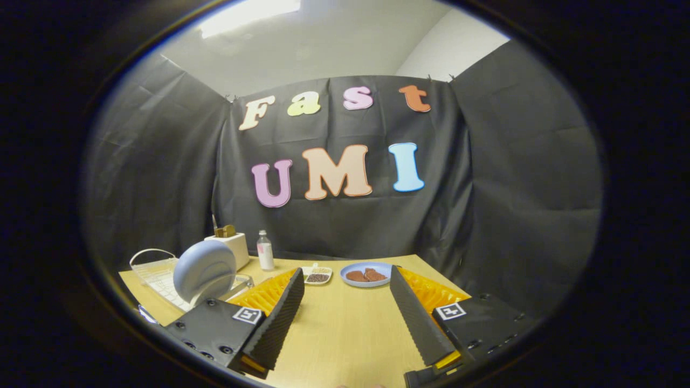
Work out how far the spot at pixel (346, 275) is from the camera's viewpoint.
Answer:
0.584 meters
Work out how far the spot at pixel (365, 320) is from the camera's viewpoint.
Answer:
0.316 meters
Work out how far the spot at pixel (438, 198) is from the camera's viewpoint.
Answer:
0.881 meters
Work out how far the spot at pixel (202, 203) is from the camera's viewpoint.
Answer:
0.873 meters
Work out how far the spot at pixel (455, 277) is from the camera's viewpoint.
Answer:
0.816 meters
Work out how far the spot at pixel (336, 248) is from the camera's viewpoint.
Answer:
1.006 meters
